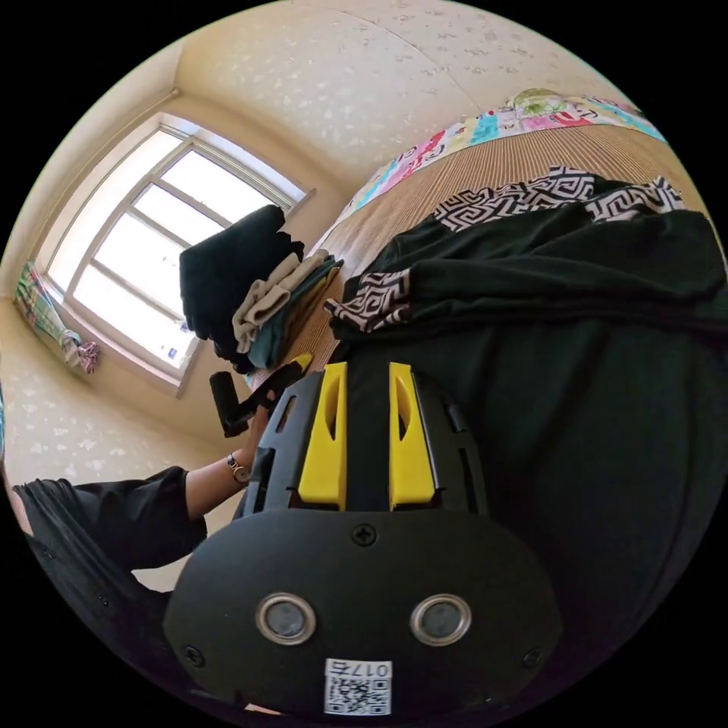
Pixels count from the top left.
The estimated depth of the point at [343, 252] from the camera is 24.4 inches.
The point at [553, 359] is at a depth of 4.1 inches.
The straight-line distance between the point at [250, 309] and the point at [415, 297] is 17.3 inches.
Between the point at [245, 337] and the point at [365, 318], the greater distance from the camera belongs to the point at [245, 337].
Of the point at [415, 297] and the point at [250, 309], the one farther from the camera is the point at [250, 309].
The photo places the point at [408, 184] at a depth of 21.5 inches.
